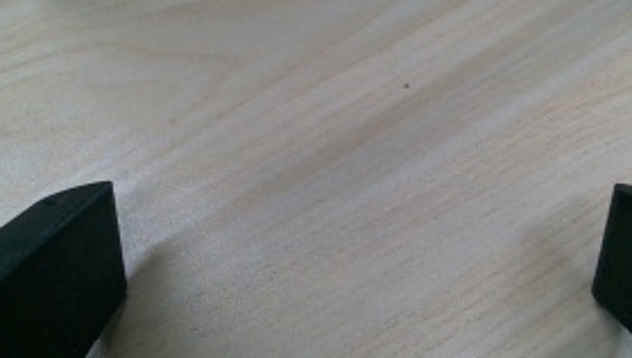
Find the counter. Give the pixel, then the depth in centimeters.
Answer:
(377, 107), 18.6 centimeters

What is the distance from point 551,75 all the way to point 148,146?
6.14 inches

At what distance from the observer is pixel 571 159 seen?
0.573ft

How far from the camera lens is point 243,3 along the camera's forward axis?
0.212 metres

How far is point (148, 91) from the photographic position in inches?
7.46

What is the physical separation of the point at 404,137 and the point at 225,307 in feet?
0.282

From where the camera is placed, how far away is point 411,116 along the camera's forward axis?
18.4 centimetres

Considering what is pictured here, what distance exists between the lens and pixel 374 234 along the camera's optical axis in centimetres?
16.2

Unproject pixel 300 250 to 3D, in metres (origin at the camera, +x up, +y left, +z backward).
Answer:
(-0.023, 0.005, -0.160)

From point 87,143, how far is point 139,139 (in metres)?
0.019

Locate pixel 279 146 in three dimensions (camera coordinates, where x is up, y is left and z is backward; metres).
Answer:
(0.012, 0.013, -0.178)

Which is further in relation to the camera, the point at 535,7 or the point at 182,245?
the point at 535,7

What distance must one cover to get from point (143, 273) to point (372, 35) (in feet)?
0.417

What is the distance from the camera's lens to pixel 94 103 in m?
0.188

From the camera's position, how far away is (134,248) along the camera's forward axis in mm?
160

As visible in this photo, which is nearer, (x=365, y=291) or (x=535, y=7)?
(x=365, y=291)

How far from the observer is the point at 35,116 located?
0.606 ft

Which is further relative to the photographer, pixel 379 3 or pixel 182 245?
pixel 379 3
